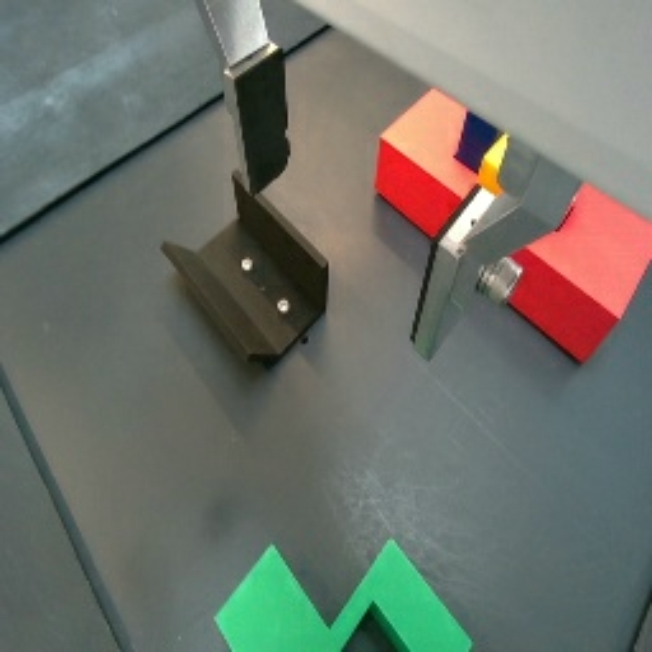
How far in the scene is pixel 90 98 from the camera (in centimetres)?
42.2

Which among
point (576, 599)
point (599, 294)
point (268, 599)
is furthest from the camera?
point (599, 294)

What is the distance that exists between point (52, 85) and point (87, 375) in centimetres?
24.3

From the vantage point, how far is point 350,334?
1.144 ft

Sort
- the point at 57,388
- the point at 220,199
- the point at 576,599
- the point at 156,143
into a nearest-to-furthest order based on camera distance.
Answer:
1. the point at 576,599
2. the point at 57,388
3. the point at 220,199
4. the point at 156,143

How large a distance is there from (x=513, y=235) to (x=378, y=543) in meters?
0.220

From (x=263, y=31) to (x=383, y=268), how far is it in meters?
0.249

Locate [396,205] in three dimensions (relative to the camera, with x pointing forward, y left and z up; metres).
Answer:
(0.410, -0.080, 0.093)

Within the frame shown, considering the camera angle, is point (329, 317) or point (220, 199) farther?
point (220, 199)

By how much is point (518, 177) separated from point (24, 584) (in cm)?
30.2

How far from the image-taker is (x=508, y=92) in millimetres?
61

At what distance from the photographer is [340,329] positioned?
35.2 cm

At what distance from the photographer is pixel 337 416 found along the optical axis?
0.316 metres

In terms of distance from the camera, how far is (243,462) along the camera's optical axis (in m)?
0.300

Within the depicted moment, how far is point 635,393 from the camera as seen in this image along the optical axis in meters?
0.326

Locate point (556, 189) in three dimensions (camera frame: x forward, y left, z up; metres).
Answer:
(0.085, -0.051, 0.022)

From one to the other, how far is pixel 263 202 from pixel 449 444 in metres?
0.216

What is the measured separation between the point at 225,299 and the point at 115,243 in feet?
0.453

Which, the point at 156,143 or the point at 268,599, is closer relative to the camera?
the point at 268,599

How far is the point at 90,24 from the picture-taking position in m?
0.421

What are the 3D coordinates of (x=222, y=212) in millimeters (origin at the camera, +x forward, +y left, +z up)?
(412, 100, 88)

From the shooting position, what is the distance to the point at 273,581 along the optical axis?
23.7cm
